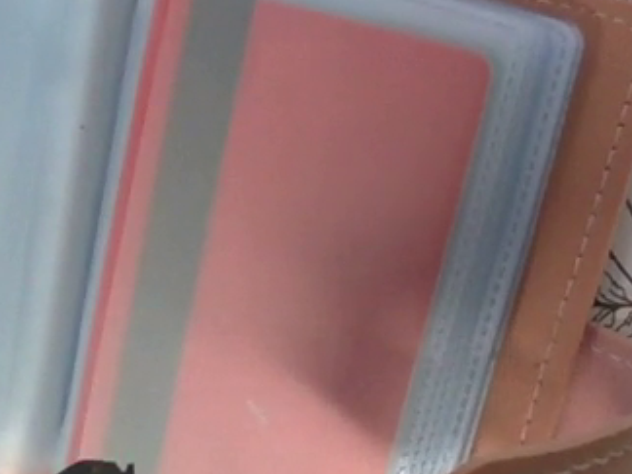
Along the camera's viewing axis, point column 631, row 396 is 104 millimetres out.
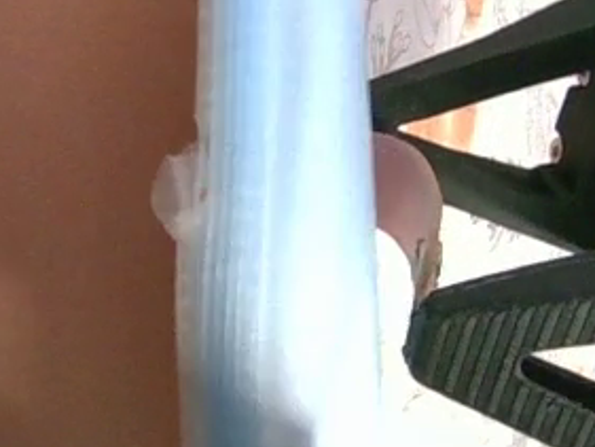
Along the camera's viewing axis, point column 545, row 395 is 151 millimetres out.
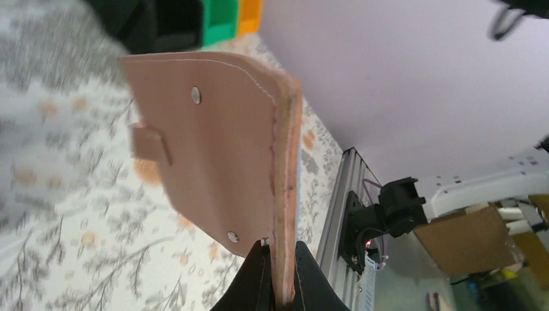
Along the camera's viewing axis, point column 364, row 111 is 785 millimetres out.
